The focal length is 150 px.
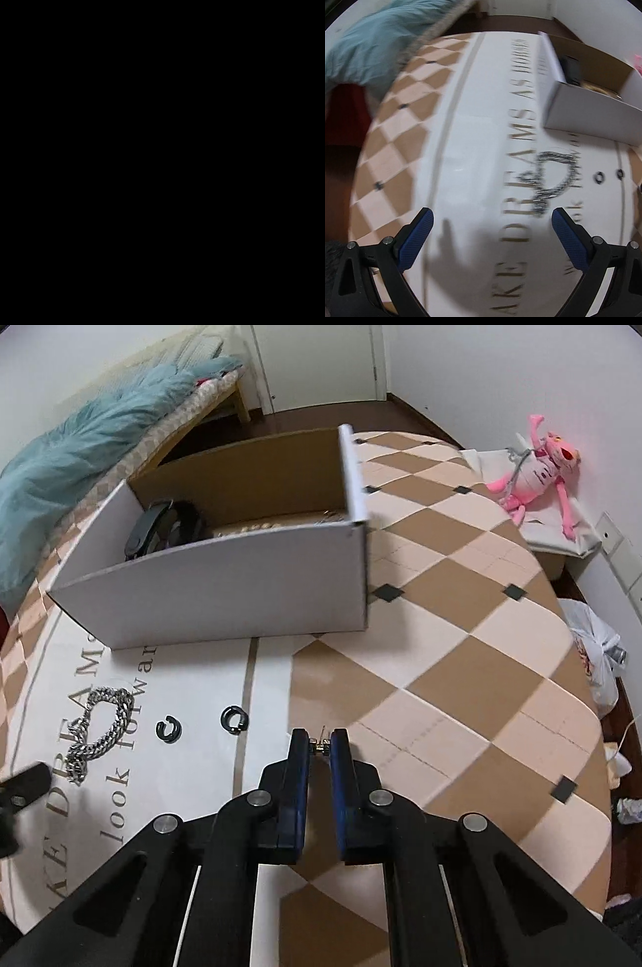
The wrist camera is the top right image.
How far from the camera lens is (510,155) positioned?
0.152 metres

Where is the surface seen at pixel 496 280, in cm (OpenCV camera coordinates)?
(1.1, 11.6, 10.8)

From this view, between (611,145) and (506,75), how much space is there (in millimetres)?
181

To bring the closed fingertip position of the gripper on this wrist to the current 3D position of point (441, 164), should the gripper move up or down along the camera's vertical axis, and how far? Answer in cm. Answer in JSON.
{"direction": "up", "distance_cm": 3.5}

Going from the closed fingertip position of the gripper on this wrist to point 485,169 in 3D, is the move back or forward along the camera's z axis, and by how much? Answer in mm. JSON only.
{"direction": "forward", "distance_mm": 21}

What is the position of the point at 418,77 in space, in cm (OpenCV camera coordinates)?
(-11.9, -14.6, 22.2)

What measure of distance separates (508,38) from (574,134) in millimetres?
268

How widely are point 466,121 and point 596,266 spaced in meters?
0.178

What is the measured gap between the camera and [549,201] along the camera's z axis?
0.431ft

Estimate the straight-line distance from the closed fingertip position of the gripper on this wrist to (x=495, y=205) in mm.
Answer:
9

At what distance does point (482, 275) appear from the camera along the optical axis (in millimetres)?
111

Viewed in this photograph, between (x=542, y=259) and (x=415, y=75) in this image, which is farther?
(x=415, y=75)

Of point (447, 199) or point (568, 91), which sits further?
point (447, 199)

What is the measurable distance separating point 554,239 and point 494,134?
12.6cm

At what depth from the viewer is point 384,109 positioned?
205 millimetres

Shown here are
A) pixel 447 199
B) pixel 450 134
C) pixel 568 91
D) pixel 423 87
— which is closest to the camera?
pixel 568 91

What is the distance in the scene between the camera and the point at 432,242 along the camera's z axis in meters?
0.127

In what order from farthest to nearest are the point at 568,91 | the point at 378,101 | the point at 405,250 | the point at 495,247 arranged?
the point at 378,101, the point at 495,247, the point at 568,91, the point at 405,250

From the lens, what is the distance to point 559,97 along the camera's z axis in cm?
11.0

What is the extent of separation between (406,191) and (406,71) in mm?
241

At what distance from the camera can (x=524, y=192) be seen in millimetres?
137

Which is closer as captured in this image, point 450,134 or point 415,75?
point 450,134

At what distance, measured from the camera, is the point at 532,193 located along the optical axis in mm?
136

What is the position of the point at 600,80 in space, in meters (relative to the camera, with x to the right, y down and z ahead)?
(0.195, -0.138, 0.171)

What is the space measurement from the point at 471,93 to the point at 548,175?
14.3 centimetres

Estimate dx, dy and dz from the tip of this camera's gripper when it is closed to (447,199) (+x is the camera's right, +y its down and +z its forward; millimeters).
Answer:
(-42, -1, 14)

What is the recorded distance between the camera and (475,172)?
5.88 inches
